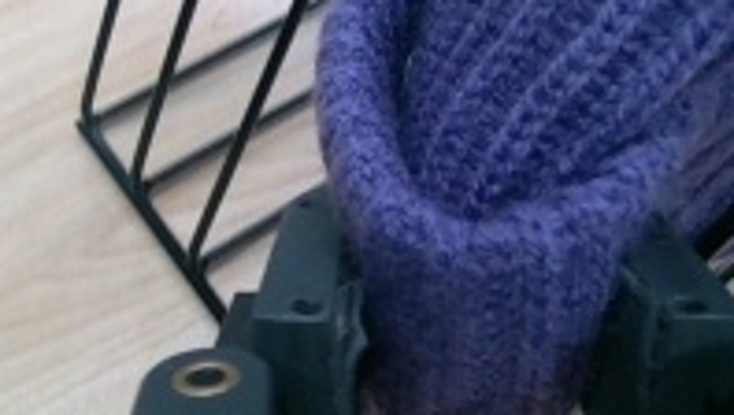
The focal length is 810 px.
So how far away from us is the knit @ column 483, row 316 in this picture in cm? about 8 centimetres
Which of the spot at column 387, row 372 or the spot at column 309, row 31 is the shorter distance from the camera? the spot at column 387, row 372
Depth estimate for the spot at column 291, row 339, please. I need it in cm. about 8 centimetres
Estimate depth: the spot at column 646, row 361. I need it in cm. about 8 centimetres
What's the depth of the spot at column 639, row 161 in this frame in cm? about 8 centimetres
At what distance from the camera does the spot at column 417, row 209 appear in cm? about 8 centimetres
